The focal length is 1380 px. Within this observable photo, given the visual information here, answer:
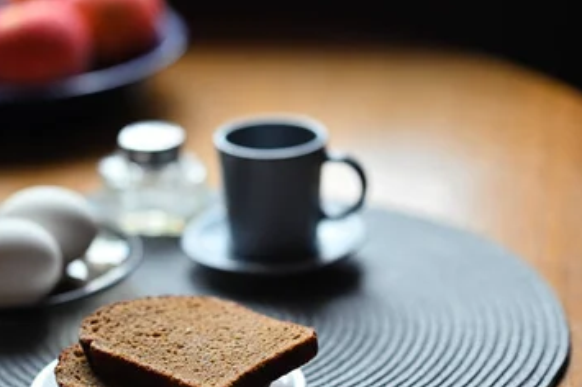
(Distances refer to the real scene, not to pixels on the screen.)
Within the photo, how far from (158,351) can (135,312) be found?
7cm

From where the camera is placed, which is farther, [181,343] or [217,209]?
[217,209]

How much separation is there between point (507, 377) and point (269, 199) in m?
0.25

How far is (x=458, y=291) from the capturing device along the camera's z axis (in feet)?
3.41

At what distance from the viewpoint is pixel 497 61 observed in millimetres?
1619

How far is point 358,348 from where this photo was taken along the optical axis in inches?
37.3

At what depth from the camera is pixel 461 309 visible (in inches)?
39.8

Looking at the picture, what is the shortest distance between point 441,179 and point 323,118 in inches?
7.9

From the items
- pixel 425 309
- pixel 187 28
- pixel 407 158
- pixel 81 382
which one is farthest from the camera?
pixel 187 28

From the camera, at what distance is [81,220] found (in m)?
1.04

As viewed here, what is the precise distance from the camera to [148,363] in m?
0.82

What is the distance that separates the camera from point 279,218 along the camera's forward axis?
3.47ft

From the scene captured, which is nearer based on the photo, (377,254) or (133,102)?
(377,254)

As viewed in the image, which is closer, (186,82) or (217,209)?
(217,209)

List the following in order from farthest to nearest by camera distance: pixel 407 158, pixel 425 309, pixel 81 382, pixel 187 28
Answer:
pixel 187 28 > pixel 407 158 > pixel 425 309 > pixel 81 382

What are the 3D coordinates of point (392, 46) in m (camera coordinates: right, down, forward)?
(0.12, -0.18, 1.66)

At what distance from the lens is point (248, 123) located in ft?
3.62

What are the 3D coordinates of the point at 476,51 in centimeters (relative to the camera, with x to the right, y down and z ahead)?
(22, -17, 167)

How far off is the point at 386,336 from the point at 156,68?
1.90 feet

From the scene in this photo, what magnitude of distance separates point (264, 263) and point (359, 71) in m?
0.56

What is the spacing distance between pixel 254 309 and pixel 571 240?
0.29 m

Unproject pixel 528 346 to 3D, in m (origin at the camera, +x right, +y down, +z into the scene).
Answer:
(0.16, 0.11, 0.95)

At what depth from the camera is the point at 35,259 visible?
38.5 inches
